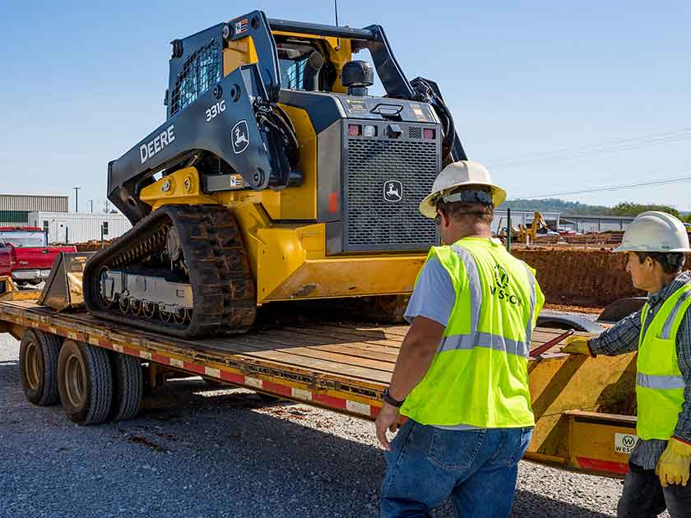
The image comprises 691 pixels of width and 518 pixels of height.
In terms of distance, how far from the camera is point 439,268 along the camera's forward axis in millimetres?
2967

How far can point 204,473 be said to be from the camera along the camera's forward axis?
19.8 feet

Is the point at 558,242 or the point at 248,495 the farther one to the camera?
the point at 558,242

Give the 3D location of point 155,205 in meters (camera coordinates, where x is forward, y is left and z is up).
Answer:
(8.34, 1.93, 0.55)

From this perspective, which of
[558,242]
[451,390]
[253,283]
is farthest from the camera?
[558,242]

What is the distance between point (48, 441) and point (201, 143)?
113 inches

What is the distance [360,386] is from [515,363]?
141cm

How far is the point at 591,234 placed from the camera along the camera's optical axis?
4295 cm

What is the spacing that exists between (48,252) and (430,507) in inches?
841

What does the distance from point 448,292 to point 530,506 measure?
2.85 metres

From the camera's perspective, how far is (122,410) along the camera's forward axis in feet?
24.7

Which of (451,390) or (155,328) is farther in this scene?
(155,328)

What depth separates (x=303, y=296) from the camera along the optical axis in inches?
255

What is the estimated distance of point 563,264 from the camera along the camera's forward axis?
23.7 meters

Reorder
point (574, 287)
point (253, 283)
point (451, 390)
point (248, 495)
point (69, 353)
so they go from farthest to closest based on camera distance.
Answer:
1. point (574, 287)
2. point (69, 353)
3. point (253, 283)
4. point (248, 495)
5. point (451, 390)

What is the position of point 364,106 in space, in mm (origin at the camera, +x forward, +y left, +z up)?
(6435, -151, 1192)

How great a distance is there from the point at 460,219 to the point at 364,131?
3.21 meters

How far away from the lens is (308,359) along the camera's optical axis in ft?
17.6

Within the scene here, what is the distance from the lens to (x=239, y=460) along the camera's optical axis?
6394 mm

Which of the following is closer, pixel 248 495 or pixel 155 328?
pixel 248 495

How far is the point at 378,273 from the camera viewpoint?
6642 mm

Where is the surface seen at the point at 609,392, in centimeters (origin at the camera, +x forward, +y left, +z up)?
(485, -155, -78)

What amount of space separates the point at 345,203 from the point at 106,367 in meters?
2.87
